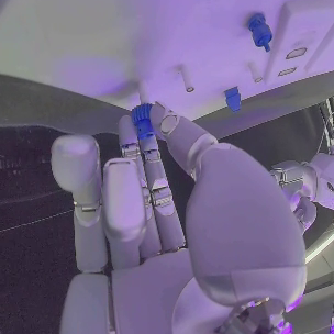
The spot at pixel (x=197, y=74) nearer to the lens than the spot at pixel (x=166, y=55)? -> no
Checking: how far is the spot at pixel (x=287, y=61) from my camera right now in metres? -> 0.109 m
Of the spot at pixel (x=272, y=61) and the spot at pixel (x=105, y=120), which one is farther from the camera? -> the spot at pixel (x=105, y=120)
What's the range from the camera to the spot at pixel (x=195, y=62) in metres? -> 0.117 m
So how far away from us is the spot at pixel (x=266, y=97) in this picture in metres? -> 0.236 m
